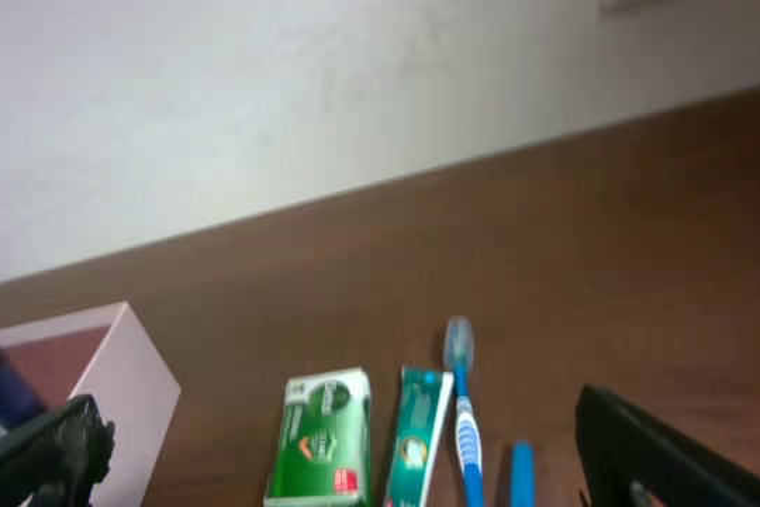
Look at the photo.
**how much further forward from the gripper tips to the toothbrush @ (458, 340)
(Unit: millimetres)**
183 millimetres

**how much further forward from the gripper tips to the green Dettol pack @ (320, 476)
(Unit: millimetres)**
96 millimetres

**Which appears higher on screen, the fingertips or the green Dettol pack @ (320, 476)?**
the fingertips

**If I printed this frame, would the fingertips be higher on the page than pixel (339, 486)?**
yes

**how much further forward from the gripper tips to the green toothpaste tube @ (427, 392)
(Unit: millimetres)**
154 millimetres

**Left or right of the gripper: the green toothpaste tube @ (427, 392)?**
right

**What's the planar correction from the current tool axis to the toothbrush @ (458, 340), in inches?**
3.6 inches to the right and 4.3 inches down

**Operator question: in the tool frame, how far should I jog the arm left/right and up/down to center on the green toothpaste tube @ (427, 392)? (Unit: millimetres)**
66 millimetres to the right and 129 millimetres down

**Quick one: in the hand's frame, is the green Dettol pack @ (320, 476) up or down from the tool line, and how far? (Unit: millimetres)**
134 millimetres down

